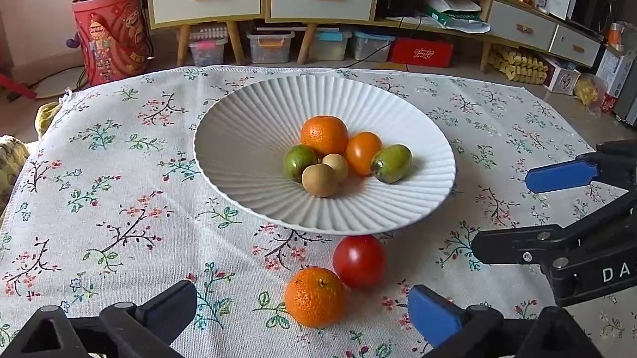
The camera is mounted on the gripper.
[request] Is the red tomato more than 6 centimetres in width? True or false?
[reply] False.
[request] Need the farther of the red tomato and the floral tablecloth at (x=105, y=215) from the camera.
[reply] floral tablecloth
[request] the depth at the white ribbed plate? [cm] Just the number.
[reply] 28.2
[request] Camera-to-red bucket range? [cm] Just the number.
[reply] 92.0
